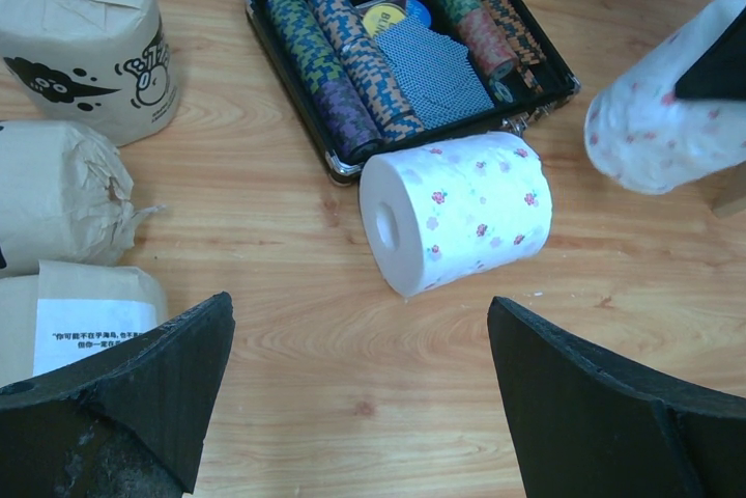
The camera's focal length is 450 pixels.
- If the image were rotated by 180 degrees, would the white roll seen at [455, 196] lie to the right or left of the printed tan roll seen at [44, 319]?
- left
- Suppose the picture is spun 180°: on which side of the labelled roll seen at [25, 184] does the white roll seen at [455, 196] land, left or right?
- left
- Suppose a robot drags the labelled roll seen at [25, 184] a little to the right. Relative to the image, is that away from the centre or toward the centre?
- toward the centre
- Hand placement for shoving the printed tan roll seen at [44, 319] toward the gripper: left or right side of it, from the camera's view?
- left
